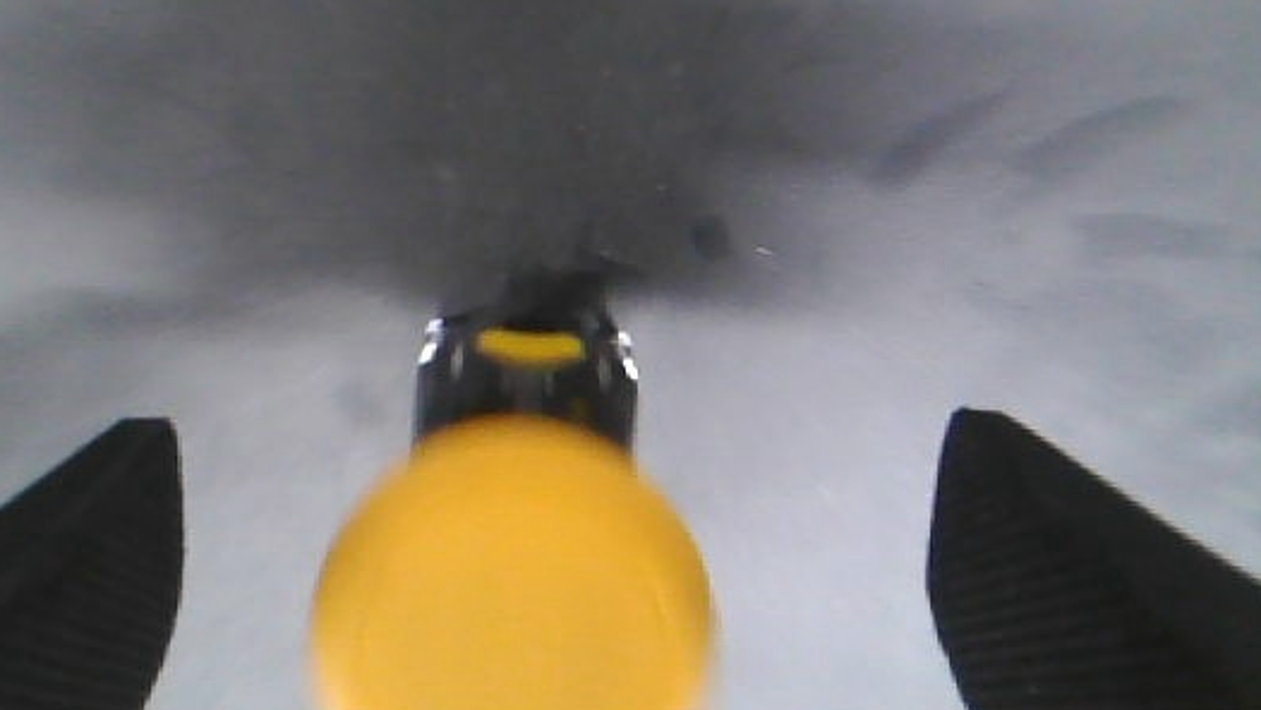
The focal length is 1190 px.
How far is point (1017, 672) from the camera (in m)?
0.10
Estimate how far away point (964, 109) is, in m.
0.19
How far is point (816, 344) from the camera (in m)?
0.19
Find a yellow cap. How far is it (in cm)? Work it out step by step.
Location: (516, 627)
Opposite edges: (315, 617), (713, 617)
Apparent size = 713 - 315 = 398 px
True size ≈ 3.7 cm
Depth = focal length * true size / apparent size = 1190 * 3.7 / 398 = 11.1 cm
